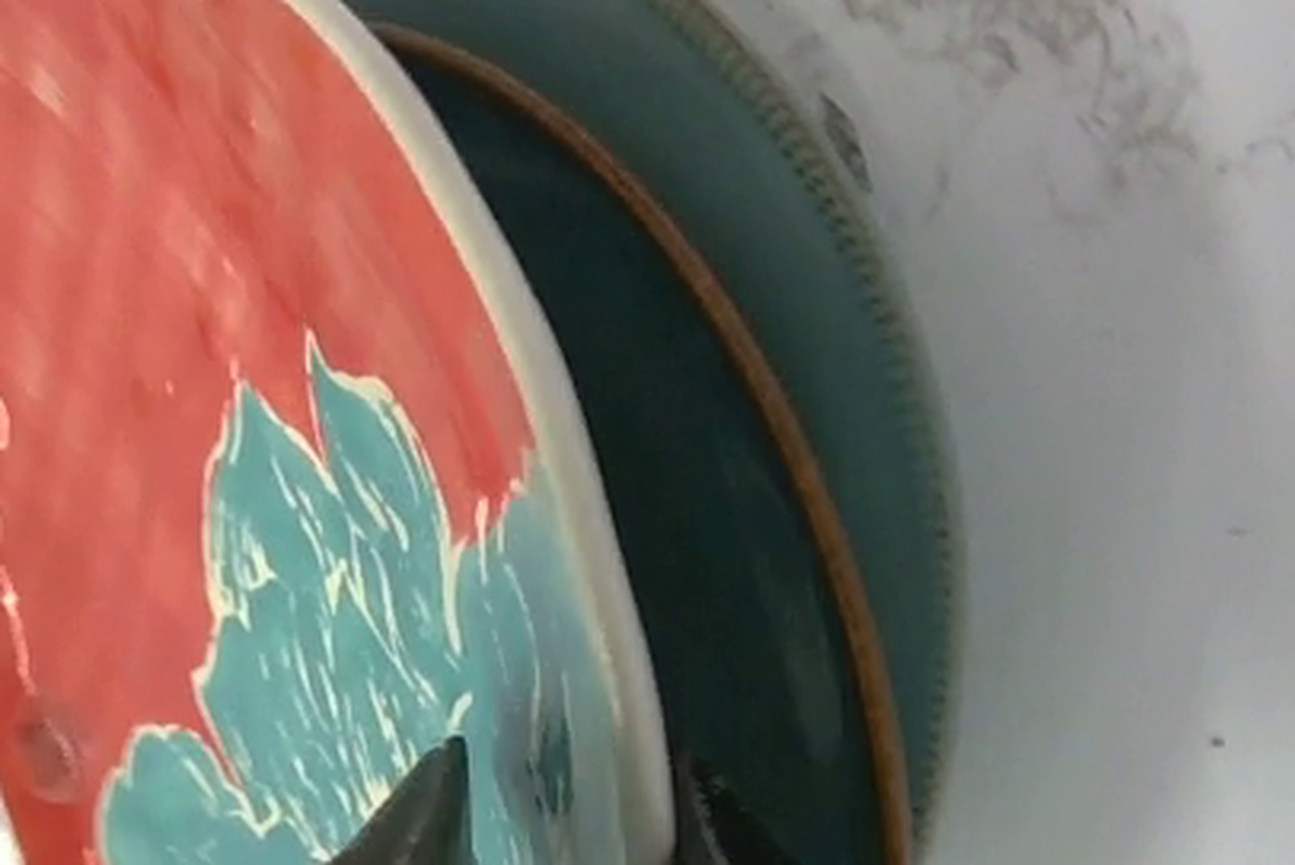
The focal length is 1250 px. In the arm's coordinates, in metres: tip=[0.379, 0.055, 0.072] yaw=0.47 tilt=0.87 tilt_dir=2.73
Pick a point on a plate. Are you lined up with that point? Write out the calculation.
Plate: at (279, 531)
Where the gripper would land, going straight down: (565, 780)
Gap right in the image ≈ -0.068 m
Gap up in the image ≈ 0.021 m
Image right, in the arm's axes = (cos(yaw), sin(yaw)) = (cos(0.47), sin(0.47)) = (0.892, 0.453)
Image up, in the arm's axes = (-sin(yaw), cos(yaw)) = (-0.453, 0.892)
Move = gap right × image right + gap up × image up = -0.068 × (0.892, 0.453) + 0.021 × (-0.453, 0.892) = (-0.070, -0.012) m
Goal = tip + move = (0.379, 0.055) + (-0.070, -0.012) = (0.309, 0.043) m
Distance to move = √((-0.070)² + (-0.012)²) = 0.071 m
Lined up (within 0.02 m)? 0.071 ≥ 0.02, so no
